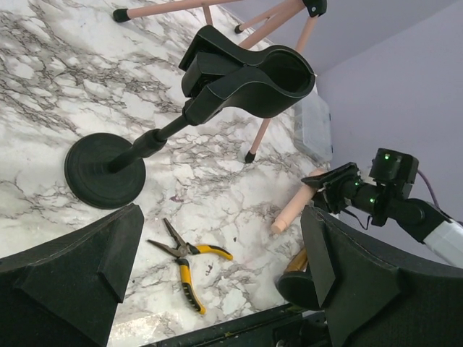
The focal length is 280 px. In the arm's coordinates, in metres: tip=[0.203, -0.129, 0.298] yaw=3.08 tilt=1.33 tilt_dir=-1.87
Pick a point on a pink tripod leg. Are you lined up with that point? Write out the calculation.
Pink tripod leg: at (311, 22)
Where the gripper would land if lowered vertically: (66, 252)
Gap right in the image ≈ 0.213 m
Gap up in the image ≈ 0.343 m
Image right, in the arm's axes = (cos(yaw), sin(yaw)) = (cos(3.08), sin(3.08)) = (-0.998, 0.062)
Image up, in the arm's axes = (-sin(yaw), cos(yaw)) = (-0.062, -0.998)
Move = gap right × image right + gap up × image up = 0.213 × (-0.998, 0.062) + 0.343 × (-0.062, -0.998) = (-0.234, -0.329) m
Target = tip + move = (0.203, -0.129) + (-0.234, -0.329) = (-0.031, -0.458) m
Distance to move = √((-0.234)² + (-0.329)²) = 0.404 m
Lined up (within 0.02 m)? 0.404 ≥ 0.02, so no
